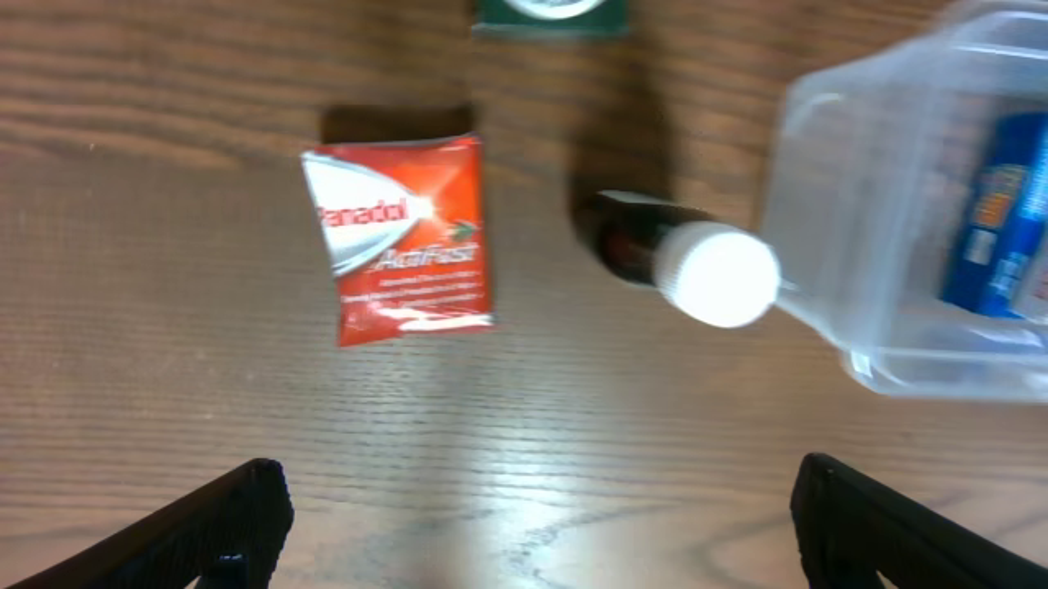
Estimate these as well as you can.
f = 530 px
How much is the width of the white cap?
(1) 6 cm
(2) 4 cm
(2)
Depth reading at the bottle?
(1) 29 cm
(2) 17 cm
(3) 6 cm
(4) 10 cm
(2)
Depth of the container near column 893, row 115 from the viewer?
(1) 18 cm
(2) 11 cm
(1)
